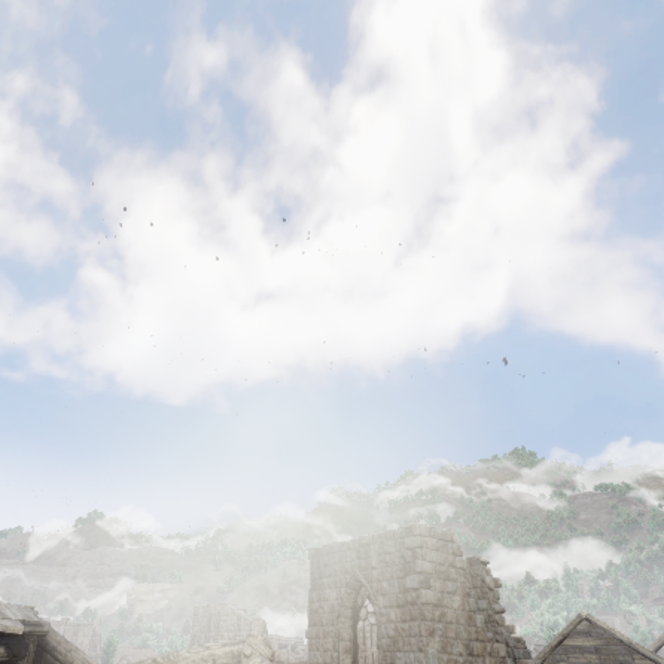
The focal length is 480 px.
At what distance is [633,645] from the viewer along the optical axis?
21589mm

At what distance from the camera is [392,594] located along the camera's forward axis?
14.8 m

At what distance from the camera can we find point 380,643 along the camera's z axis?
1426 cm

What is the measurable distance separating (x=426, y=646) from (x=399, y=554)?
278 centimetres

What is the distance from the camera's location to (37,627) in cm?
959

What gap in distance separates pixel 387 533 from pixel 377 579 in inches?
61.7

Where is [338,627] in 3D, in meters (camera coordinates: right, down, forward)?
(0.17, 10.80, 15.85)

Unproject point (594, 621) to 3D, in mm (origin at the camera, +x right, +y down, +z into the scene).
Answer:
(12617, 14554, 23084)

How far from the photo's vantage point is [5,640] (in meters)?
9.21

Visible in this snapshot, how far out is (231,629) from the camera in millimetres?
41452

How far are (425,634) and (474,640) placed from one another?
81.5 inches

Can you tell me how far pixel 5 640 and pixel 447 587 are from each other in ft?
40.5

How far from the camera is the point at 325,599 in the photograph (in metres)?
17.0

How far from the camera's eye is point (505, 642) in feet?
55.5

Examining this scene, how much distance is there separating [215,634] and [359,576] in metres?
36.2

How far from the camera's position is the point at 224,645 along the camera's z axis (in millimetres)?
4956

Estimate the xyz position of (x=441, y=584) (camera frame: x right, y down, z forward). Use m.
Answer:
(3.36, 8.24, 14.58)
